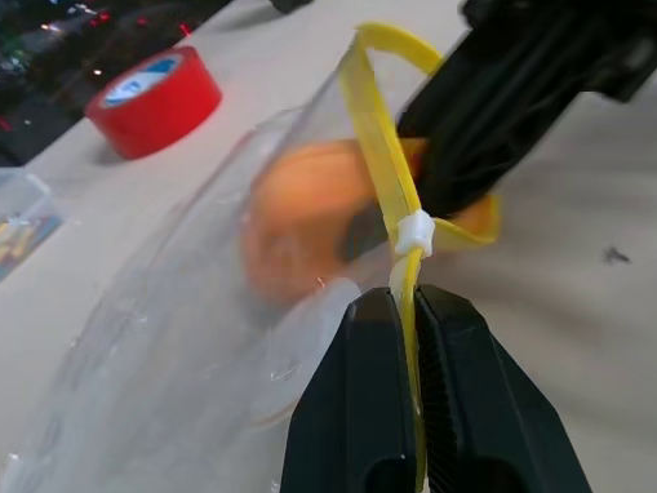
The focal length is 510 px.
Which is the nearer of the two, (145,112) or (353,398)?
(353,398)

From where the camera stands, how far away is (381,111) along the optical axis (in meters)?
0.13

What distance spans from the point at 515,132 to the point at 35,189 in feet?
1.26

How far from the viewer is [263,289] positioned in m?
0.21

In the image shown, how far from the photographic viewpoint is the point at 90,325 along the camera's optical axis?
27.2 centimetres

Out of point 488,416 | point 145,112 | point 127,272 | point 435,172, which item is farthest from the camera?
point 145,112

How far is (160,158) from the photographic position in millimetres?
424

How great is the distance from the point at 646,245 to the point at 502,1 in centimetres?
8.9

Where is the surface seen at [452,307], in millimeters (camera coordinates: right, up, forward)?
(20, -10, 81)

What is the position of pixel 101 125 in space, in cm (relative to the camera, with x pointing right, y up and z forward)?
(-18.6, 9.8, 43.2)

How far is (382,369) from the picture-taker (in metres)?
0.07

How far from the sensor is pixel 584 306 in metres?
0.16

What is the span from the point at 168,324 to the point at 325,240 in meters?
0.11

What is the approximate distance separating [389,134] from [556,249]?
85 millimetres

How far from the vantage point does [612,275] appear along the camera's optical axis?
159 mm

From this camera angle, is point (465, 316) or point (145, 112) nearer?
point (465, 316)

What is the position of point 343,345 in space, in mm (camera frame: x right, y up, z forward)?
(2, -15, 74)

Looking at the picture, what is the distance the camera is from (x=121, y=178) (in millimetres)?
427

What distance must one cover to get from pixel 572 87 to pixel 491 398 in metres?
0.11

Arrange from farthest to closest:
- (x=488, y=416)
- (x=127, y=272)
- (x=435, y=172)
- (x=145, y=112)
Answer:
1. (x=145, y=112)
2. (x=127, y=272)
3. (x=435, y=172)
4. (x=488, y=416)

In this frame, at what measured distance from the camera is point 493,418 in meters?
0.06

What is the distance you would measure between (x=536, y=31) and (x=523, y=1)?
0.01 meters
